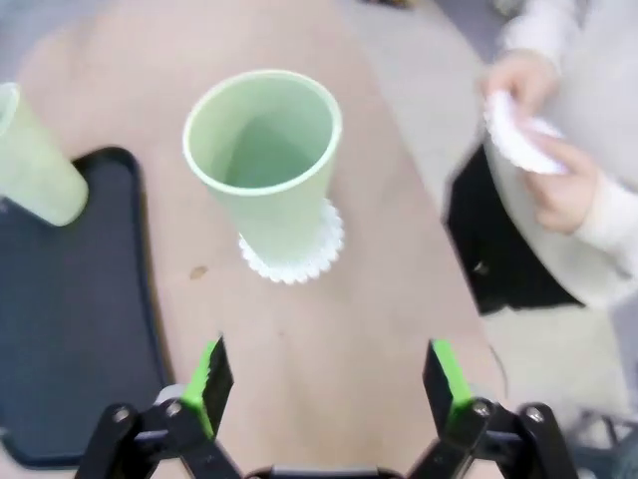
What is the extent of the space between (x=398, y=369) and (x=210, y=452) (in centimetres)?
24.6

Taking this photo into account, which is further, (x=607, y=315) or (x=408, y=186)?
(x=607, y=315)

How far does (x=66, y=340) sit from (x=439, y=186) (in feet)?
4.287

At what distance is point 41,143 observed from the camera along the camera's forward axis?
9.99 inches

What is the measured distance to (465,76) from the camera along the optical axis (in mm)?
1533

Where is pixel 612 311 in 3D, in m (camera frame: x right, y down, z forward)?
(1.279, 0.259, 1.206)

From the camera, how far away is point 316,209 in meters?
0.237

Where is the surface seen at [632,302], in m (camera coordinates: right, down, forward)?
(1.439, 0.231, 1.213)

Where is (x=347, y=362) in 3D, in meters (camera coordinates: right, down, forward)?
(0.023, 0.094, 0.300)

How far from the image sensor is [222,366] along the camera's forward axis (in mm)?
130

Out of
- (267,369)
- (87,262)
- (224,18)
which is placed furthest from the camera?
(224,18)

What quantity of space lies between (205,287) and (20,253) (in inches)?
10.10

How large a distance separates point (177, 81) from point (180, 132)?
9.1 cm

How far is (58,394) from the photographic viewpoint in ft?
0.916

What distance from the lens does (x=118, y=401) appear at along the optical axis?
28.1 cm

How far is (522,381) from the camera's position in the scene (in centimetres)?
112.5

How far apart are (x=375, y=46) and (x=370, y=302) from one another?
66.13 inches

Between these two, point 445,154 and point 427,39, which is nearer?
point 445,154

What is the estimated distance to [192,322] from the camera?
309 millimetres

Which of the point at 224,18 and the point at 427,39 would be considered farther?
the point at 427,39

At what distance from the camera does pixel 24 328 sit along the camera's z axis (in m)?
0.299

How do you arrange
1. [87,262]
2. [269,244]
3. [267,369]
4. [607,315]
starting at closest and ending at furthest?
[269,244], [267,369], [87,262], [607,315]

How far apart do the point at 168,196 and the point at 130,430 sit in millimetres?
306
